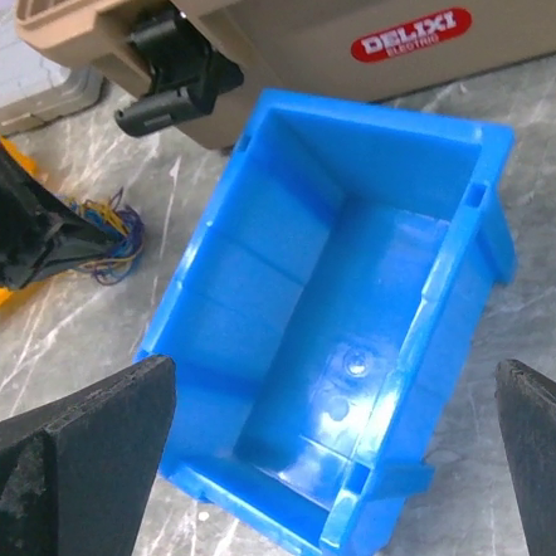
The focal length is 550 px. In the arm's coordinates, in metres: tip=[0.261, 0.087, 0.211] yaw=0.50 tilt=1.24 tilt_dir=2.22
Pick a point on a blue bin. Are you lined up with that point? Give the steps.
Blue bin: pixel (349, 257)
Spot straight below the gripper: (482, 433)
Gap right in the picture ≈ -0.084 m
Gap up in the picture ≈ 0.126 m
Picture right, in the arm's axes = (cos(yaw), sin(yaw)) = (cos(0.50), sin(0.50)) = (0.878, 0.479)
Picture up, in the arm's axes = (-sin(yaw), cos(yaw)) = (-0.479, 0.878)
Move = gap right × picture right + gap up × picture up = -0.084 × (0.878, 0.479) + 0.126 × (-0.479, 0.878) = (-0.134, 0.070) m
Target = tip + move = (0.261, 0.087) + (-0.134, 0.070) = (0.127, 0.157) m
Length of the move = √((-0.134)² + 0.070²) = 0.151 m
Lined up (within 0.02 m)? 0.151 ≥ 0.02, so no
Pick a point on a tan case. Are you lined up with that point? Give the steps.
Tan case: pixel (301, 44)
Spot straight below the gripper: (482, 433)
Gap right in the picture ≈ -0.077 m
Gap up in the picture ≈ 0.237 m
Picture right, in the arm's axes = (cos(yaw), sin(yaw)) = (cos(0.50), sin(0.50)) = (0.878, 0.479)
Picture up, in the arm's axes = (-sin(yaw), cos(yaw)) = (-0.479, 0.878)
Move = gap right × picture right + gap up × picture up = -0.077 × (0.878, 0.479) + 0.237 × (-0.479, 0.878) = (-0.181, 0.171) m
Target = tip + move = (0.261, 0.087) + (-0.181, 0.171) = (0.080, 0.258) m
Length of the move = √((-0.181)² + 0.171²) = 0.249 m
Lined up (within 0.02 m)? 0.249 ≥ 0.02, so no
